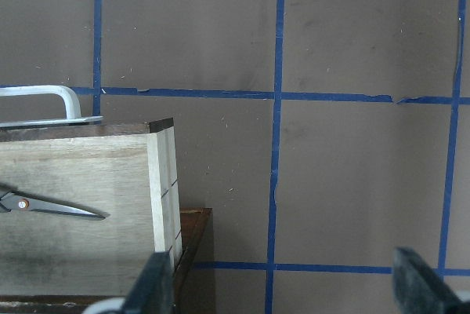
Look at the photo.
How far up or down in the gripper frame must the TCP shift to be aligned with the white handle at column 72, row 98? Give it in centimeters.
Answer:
6.2 up
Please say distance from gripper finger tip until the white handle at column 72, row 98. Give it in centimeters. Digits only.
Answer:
37.8
